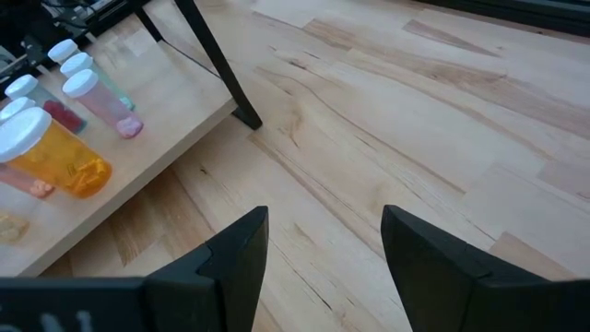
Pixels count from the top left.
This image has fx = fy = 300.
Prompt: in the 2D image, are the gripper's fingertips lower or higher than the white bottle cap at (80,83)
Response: Lower

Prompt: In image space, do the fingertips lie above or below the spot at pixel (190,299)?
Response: Above

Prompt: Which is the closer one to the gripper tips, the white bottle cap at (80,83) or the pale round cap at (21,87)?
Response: The white bottle cap

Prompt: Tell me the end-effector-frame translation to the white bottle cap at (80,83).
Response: 0.181 m to the left; 0.035 m up; 0.148 m forward

